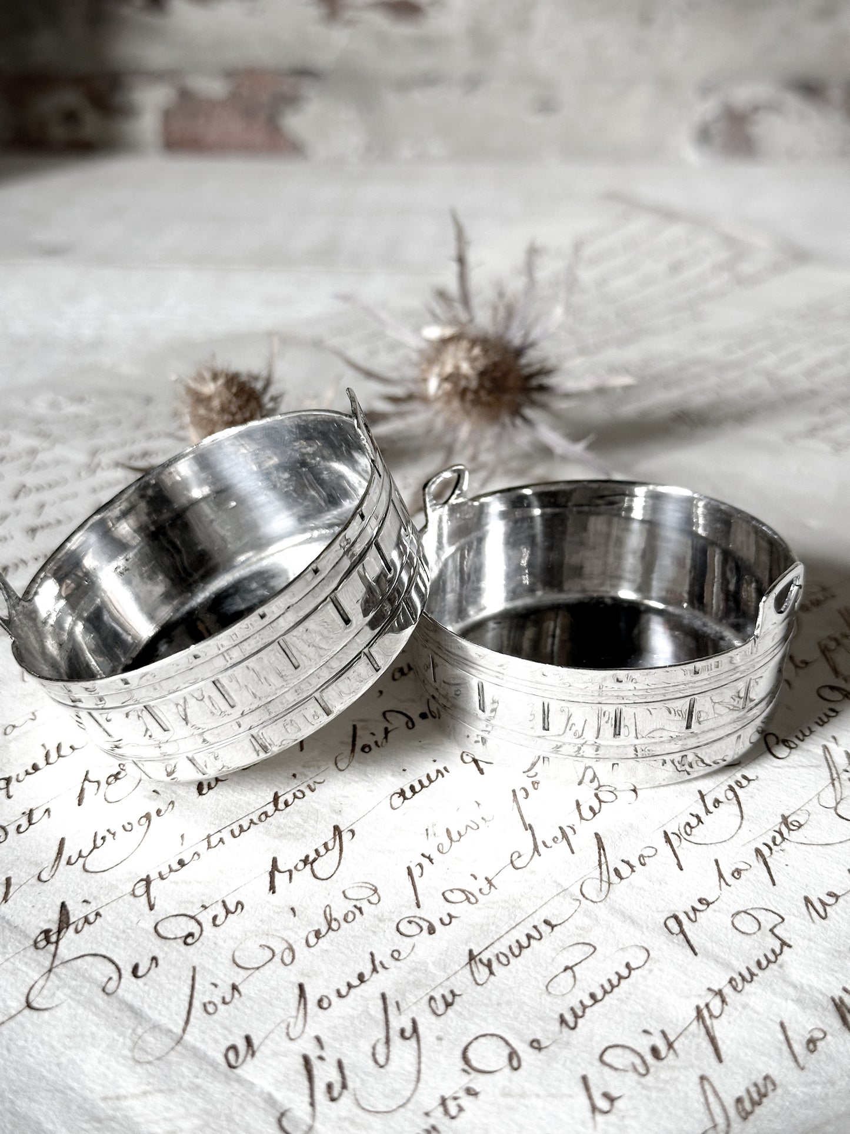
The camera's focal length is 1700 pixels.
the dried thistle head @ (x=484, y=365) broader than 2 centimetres Yes
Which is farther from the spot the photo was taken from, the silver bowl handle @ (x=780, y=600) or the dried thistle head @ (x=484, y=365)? The dried thistle head lies farther out.
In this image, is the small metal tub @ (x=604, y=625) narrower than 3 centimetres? No
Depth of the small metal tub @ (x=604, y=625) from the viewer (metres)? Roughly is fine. About 0.30 metres from the camera.
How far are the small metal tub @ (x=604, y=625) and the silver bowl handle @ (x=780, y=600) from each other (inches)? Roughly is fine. Looks like 2 inches.
